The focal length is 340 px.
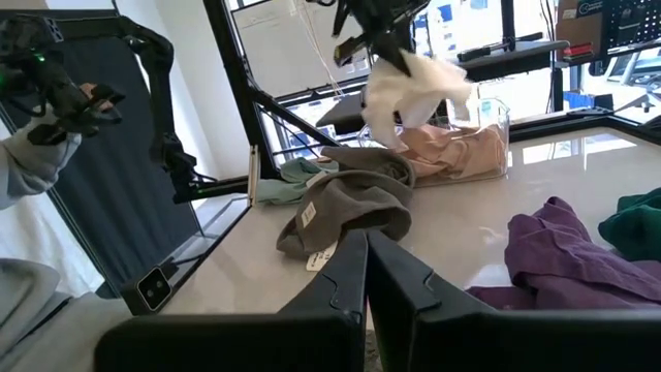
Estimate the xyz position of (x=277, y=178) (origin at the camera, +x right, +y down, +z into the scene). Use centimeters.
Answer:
(-13.8, -2.3, 78.1)

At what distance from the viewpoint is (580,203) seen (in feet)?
1.394

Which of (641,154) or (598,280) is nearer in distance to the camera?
(598,280)

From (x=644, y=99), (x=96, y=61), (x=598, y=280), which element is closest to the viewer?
(x=598, y=280)

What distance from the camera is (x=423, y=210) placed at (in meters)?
0.509

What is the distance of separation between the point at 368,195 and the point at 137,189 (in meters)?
2.394

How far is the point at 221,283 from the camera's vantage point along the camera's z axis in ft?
1.479

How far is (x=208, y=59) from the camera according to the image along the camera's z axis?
3.221 metres

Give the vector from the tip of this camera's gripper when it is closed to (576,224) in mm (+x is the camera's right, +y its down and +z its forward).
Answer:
(195, 13, 176)

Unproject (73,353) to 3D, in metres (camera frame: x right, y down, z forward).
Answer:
(-0.294, 0.185, 0.372)

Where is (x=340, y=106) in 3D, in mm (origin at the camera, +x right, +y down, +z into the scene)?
(14, -318, 1317)

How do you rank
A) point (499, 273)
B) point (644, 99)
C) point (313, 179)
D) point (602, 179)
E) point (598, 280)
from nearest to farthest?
1. point (598, 280)
2. point (499, 273)
3. point (602, 179)
4. point (313, 179)
5. point (644, 99)

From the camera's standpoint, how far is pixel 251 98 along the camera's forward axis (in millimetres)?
741

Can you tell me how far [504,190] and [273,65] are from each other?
10.242ft

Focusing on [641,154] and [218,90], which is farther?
[218,90]

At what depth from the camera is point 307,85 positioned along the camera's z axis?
3.282 m

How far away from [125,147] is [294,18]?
1.823 metres

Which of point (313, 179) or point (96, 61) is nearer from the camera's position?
point (313, 179)

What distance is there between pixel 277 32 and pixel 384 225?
313.7 cm

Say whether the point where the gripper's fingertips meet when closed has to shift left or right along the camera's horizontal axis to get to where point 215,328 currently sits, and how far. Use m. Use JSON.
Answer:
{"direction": "left", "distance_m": 0.023}

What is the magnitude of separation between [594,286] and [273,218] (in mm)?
488

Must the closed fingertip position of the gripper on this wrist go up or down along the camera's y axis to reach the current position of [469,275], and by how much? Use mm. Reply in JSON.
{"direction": "down", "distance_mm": 73}

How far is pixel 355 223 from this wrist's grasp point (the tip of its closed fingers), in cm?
32.0

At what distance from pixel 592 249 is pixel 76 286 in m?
2.380

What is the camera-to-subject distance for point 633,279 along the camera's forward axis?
0.217 metres

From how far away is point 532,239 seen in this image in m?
0.271

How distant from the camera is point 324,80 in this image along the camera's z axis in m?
3.232
